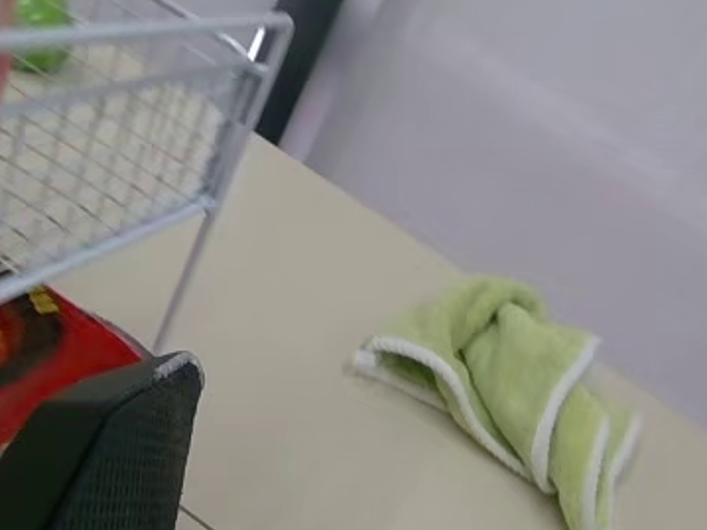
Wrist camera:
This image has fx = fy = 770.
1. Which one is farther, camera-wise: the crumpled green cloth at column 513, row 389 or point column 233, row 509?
The crumpled green cloth at column 513, row 389.
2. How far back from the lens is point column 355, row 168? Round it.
84 centimeters.
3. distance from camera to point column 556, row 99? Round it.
72 centimeters.
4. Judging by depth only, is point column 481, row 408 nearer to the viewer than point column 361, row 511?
No.
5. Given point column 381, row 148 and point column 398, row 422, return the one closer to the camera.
Point column 398, row 422.
